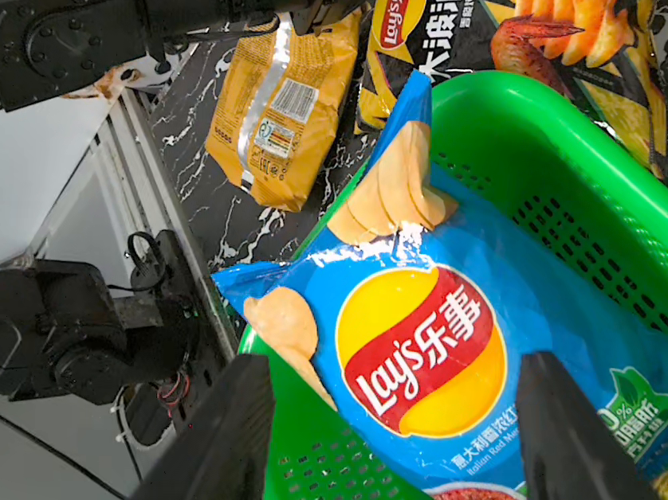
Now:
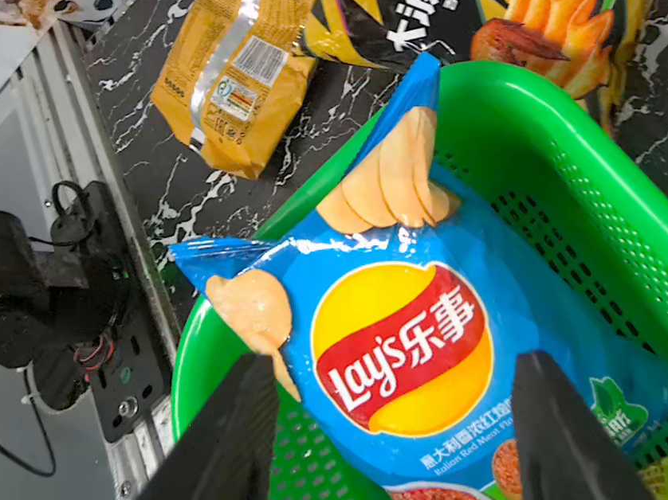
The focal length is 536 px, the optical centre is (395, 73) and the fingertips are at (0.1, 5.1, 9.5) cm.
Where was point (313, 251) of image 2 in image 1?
[328, 264]
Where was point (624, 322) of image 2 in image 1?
[658, 315]
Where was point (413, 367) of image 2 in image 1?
[431, 368]
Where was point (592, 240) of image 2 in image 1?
[615, 235]
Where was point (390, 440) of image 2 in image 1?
[420, 442]
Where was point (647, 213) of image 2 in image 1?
[644, 200]
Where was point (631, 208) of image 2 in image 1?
[630, 197]
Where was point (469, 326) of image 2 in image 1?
[478, 324]
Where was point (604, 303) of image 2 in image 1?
[636, 298]
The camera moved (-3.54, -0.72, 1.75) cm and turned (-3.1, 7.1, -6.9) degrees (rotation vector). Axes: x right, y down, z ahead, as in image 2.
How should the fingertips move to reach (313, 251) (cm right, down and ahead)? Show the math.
Match in image 1: (328, 264)
Lens distortion: small
Corrected for the turn = (328, 264) rotated by (3.1, -7.1, 6.9) degrees = (240, 223)
Shift in x = 240 - 313 = -73 px
Pixels from centre = 240 - 395 = -155 px
Depth = (focal length * move right - pixels from centre * move ahead) / shift = (536 * (-3.54) - (-155) * 1.75) / (-73) = (-1897.44 - (-271.25)) / (-73) = -1626.19 / (-73) = 22.3 cm
Right of the camera ~ -3.4 cm
Down from the camera ~ 6.9 cm
From the fingertips = (right, down, depth) - fingertips = (-3.4, 6.9, 22.3) - (0.1, 5.1, 9.5) = (-3.5, 1.8, 12.8) cm
If I closed now, would that point be between the fingertips? no
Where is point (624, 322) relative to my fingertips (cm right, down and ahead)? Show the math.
Match in image 1: (658, 315)
Lens distortion: small
Corrected for the turn = (658, 315) rotated by (3.1, -7.1, 6.9) degrees = (549, 294)
Shift in x = 549 - 624 = -75 px
Pixels from centre = 549 - 395 = 154 px
Depth = (focal length * move right - pixels from centre * move ahead) / shift = (536 * (-3.54) - 154 * 1.75) / (-75) = (-1897.44 - 269.5) / (-75) = -2166.94 / (-75) = 28.9 cm
Right of the camera ~ 12.4 cm
Down from the camera ~ 12.6 cm
From the fingertips = (right, down, depth) - fingertips = (12.4, 12.6, 28.9) - (0.1, 5.1, 9.5) = (12.3, 7.5, 19.4) cm
If I closed now, would that point be between the fingertips? no
